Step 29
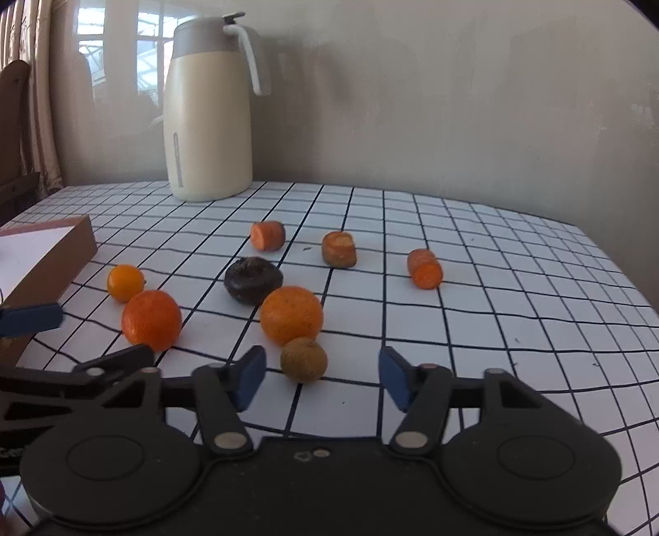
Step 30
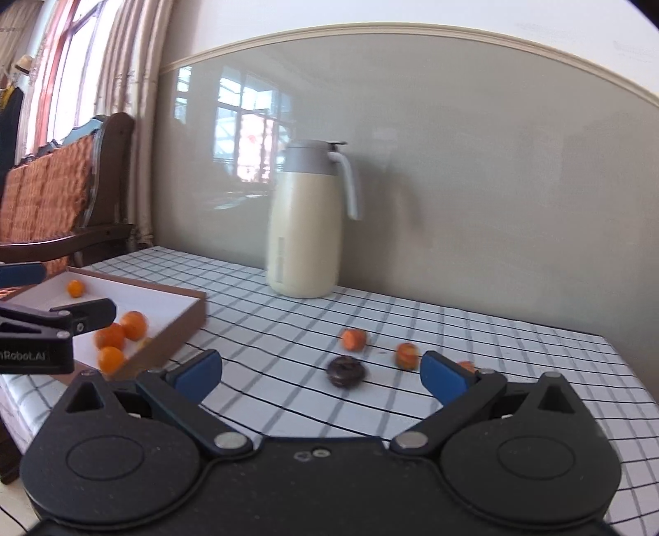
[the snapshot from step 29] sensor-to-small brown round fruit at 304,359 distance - 6.4 inches
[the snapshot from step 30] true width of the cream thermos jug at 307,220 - 5.1 inches
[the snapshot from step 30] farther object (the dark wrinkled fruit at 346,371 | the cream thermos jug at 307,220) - The cream thermos jug
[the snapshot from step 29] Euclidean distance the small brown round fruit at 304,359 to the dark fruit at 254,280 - 3.2 inches
